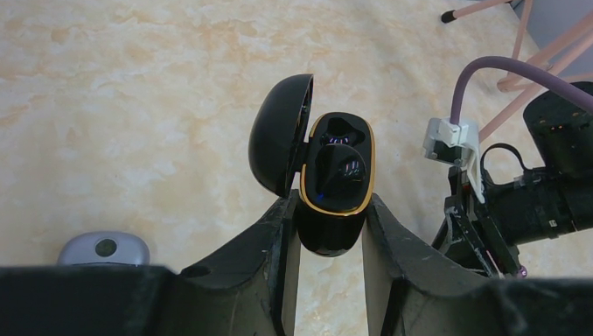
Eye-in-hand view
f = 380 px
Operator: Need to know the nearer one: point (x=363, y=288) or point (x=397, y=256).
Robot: point (x=397, y=256)
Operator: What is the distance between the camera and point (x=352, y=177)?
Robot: 114 mm
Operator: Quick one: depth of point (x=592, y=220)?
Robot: 285 mm
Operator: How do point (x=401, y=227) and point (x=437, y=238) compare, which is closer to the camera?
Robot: point (x=401, y=227)
